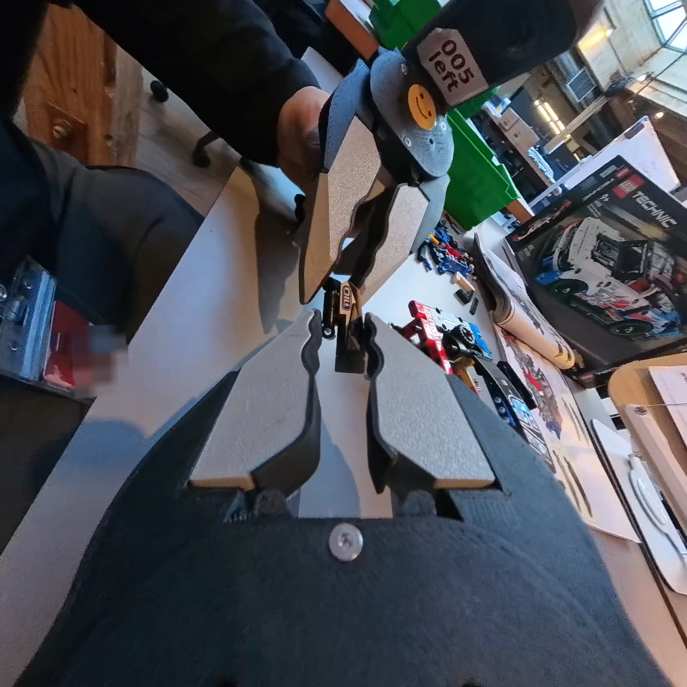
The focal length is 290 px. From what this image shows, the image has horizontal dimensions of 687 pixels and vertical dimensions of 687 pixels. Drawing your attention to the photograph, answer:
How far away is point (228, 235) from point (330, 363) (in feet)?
0.386

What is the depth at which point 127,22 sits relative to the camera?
0.208 metres

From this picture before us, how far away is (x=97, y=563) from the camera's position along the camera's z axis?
5.0 centimetres

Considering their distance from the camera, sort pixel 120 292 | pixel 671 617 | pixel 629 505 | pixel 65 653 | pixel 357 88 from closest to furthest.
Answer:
pixel 65 653 < pixel 357 88 < pixel 120 292 < pixel 671 617 < pixel 629 505

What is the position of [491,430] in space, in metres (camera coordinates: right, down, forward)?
(0.039, 0.023, 0.076)

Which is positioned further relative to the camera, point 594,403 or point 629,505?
point 594,403

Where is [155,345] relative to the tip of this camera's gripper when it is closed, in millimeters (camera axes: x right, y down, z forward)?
(-93, 15, -9)

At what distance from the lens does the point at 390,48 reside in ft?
1.936

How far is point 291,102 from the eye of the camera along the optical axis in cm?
21.1

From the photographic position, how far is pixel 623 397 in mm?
412

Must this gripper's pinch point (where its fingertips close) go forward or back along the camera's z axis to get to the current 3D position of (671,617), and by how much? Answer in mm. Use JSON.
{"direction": "forward", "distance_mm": 171}

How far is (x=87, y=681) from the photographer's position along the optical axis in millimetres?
36

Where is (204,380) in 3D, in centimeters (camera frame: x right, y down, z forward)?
(-7.2, 1.9, 15.0)

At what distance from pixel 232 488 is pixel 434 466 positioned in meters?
0.045

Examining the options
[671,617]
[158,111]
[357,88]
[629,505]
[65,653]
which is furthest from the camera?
[158,111]

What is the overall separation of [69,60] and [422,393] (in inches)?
42.54

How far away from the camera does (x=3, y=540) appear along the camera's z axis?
0.469 feet

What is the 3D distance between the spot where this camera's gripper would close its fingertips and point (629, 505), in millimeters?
532

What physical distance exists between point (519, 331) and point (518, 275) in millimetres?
282

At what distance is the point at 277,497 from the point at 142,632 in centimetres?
2.6

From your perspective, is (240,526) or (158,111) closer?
(240,526)

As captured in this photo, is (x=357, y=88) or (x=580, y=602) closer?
(x=580, y=602)

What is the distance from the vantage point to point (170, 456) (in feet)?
0.223

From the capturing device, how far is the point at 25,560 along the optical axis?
3.58 inches

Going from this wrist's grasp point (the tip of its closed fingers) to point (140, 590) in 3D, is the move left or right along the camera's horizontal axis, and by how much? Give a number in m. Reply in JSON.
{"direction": "left", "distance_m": 0.031}

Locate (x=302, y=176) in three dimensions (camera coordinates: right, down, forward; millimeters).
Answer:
(-34, -136, 235)

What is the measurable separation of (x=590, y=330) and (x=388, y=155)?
1.914 ft
